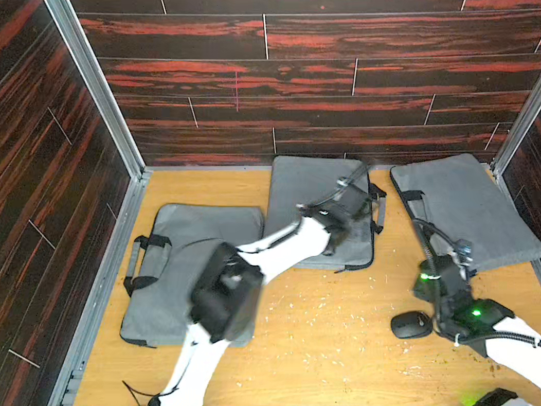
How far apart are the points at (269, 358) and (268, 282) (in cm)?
38.9
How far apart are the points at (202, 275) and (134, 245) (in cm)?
54.6
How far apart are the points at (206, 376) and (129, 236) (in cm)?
58.6
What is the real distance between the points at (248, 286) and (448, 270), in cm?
34.1
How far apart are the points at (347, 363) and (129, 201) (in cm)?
82.0
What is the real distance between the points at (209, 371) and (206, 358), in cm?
5.0
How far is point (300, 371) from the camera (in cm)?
83.4
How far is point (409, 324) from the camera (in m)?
0.878
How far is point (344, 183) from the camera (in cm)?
76.6
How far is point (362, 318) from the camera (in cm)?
90.6
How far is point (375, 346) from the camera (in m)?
0.867
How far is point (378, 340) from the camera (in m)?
0.883
